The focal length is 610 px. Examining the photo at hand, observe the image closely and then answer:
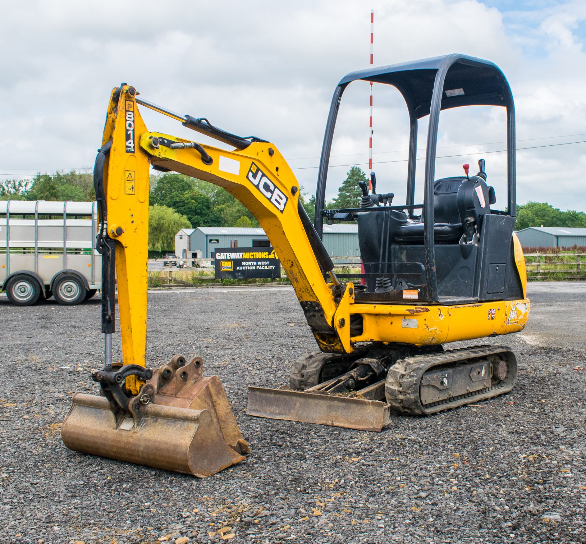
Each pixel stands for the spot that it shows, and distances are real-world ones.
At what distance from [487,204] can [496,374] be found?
175 cm

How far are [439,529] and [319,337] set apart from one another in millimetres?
2612

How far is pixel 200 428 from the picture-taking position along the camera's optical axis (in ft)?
12.9

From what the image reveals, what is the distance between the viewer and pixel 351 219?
20.8 ft

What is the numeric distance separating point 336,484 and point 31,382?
4.42 m

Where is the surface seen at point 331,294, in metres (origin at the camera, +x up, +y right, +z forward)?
(-0.21, 0.34, 5.50)

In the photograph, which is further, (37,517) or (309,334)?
(309,334)

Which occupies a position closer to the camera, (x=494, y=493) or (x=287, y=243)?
(x=494, y=493)

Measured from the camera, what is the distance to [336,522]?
3320mm

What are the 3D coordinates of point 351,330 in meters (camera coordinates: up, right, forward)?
(-0.54, 0.55, 5.76)

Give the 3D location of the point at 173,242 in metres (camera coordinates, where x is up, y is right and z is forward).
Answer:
(3.58, -14.49, 74.19)

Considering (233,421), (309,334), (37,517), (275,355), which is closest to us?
(37,517)

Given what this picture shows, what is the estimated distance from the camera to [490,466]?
413 centimetres

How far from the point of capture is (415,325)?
5410mm

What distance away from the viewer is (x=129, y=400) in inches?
160

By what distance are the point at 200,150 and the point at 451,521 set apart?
9.34ft

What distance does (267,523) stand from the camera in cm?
330

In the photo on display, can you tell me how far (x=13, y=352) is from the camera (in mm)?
8828

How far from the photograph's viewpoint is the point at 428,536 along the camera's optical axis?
315 centimetres

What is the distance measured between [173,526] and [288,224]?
2.58 m

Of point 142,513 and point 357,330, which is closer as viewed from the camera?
point 142,513

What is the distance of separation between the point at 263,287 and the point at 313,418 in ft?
56.0

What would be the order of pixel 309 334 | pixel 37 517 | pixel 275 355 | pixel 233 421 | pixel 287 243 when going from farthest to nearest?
pixel 309 334 → pixel 275 355 → pixel 287 243 → pixel 233 421 → pixel 37 517
